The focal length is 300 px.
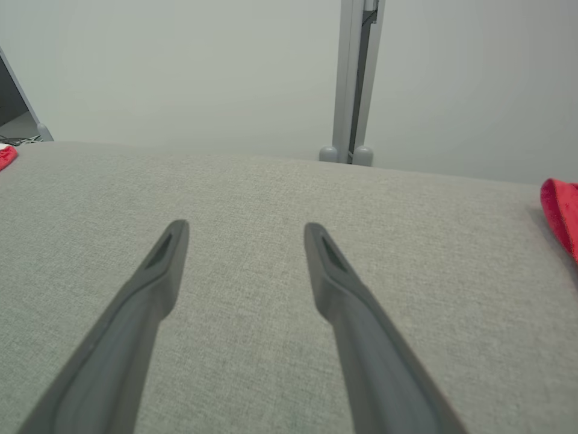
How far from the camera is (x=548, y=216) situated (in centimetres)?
25.9

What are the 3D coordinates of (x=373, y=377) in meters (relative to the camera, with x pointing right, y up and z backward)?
(0.018, -0.034, -0.065)

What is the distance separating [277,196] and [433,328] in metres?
0.172

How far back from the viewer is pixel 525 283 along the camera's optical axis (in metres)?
0.214

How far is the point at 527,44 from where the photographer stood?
1.518 ft

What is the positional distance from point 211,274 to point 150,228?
0.290 ft

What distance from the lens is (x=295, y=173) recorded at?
13.61 inches

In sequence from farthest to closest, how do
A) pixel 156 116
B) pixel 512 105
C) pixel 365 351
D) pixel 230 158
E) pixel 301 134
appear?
pixel 156 116
pixel 301 134
pixel 512 105
pixel 230 158
pixel 365 351

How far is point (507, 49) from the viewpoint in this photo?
473 mm

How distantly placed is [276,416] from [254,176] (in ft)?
0.791

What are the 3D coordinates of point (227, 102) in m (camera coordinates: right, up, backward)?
(-0.139, 0.258, -0.647)

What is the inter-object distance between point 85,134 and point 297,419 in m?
1.027

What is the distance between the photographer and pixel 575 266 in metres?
0.227

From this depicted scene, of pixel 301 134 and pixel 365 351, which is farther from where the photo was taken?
pixel 301 134

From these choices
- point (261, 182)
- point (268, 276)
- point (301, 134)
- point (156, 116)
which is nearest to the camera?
point (268, 276)

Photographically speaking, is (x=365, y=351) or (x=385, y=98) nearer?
(x=365, y=351)

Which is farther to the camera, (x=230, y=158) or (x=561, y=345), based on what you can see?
(x=230, y=158)

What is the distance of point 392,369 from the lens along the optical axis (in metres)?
0.066

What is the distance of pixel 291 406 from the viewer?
0.501ft

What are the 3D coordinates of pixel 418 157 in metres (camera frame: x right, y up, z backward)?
(0.256, 0.120, -0.621)

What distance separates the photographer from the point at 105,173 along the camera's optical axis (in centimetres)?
35.6

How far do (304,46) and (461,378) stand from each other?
545 millimetres

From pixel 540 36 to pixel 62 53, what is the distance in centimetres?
100.7
